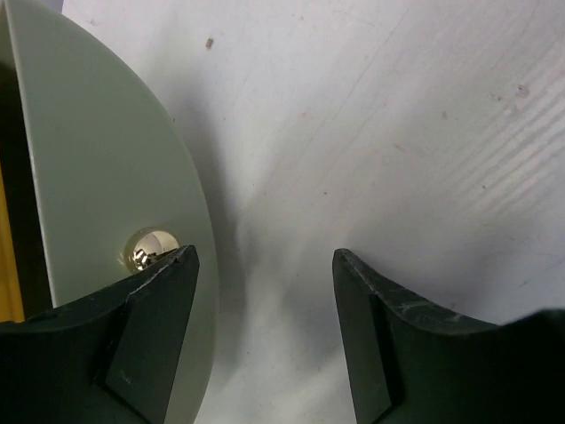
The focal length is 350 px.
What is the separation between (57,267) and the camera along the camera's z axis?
12.0 centimetres

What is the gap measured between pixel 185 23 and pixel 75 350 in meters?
0.206

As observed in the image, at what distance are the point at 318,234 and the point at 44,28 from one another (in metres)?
0.132

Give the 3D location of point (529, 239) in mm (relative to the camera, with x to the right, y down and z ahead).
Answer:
(78, 9, 110)

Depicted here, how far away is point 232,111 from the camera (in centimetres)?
19.2

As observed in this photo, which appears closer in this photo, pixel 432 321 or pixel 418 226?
pixel 432 321

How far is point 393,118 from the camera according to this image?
0.441 feet

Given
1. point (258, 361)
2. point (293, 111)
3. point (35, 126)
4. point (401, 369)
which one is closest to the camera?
point (401, 369)

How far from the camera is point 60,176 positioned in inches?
4.81

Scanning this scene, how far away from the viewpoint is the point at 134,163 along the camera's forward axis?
0.144 metres

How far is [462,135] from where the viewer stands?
0.391ft

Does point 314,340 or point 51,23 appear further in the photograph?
point 314,340

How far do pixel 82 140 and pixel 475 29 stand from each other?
14.2 centimetres

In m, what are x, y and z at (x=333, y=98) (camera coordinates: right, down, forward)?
(0.022, -0.049, 0.150)

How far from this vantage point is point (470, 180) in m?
0.119

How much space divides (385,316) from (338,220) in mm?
77

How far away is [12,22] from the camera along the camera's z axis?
11.3cm

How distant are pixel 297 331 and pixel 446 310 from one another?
0.349 ft

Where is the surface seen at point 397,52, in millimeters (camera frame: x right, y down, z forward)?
(43, -59, 131)

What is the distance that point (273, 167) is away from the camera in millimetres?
177

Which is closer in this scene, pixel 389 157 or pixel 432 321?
pixel 432 321

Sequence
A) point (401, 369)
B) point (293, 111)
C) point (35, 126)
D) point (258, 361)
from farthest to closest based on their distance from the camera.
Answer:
point (258, 361), point (293, 111), point (35, 126), point (401, 369)

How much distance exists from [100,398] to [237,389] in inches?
6.25
